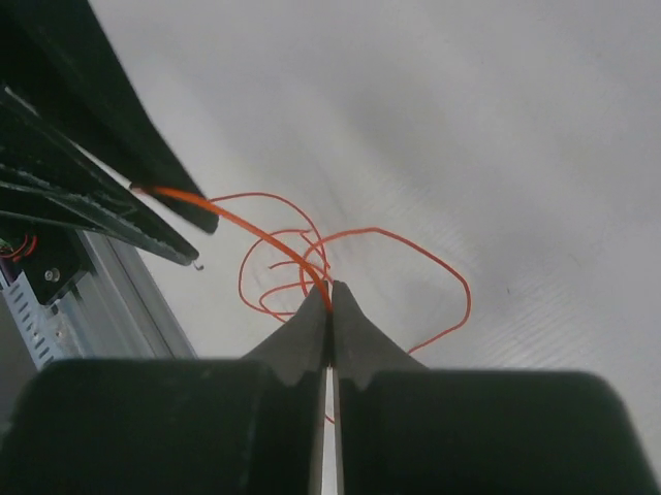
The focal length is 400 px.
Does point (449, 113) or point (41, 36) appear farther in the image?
point (449, 113)

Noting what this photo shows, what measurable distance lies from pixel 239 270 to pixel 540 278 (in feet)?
0.721

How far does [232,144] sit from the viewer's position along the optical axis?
33.7 centimetres

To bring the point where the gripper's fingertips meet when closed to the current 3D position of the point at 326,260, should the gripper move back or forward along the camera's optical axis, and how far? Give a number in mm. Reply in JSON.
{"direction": "forward", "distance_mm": 152}

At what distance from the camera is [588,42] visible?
0.834ft

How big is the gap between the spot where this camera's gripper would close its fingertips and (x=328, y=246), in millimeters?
154

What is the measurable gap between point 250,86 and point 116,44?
16.8 centimetres

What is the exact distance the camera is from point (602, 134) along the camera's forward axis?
9.77 inches

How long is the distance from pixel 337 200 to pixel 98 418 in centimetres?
27.8

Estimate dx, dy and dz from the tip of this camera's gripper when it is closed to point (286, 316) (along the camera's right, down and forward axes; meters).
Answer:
(-0.033, 0.031, 0.161)

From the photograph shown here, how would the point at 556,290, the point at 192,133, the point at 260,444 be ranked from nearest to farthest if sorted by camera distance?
1. the point at 260,444
2. the point at 556,290
3. the point at 192,133

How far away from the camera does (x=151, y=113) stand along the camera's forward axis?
372mm

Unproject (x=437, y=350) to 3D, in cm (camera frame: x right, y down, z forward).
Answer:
(7.1, 6.6, 27.2)

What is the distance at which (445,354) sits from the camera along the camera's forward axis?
0.885 ft

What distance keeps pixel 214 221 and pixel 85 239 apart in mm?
306

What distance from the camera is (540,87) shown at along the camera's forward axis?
26.2cm

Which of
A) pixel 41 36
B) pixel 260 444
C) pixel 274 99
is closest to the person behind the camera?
pixel 260 444

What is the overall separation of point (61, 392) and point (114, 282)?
38.4 centimetres

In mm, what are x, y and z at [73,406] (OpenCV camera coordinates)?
(-20, 12, 31)

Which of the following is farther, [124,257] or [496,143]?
[124,257]

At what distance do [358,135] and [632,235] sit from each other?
0.188m

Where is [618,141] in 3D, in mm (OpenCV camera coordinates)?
(176, -68, 245)

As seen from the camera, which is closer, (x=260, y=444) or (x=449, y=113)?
(x=260, y=444)

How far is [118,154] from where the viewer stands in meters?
0.114

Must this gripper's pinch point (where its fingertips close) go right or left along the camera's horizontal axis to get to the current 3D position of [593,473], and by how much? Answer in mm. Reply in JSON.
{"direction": "right", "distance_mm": 20}

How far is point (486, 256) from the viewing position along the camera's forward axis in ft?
0.871

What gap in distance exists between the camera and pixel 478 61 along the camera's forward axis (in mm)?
275
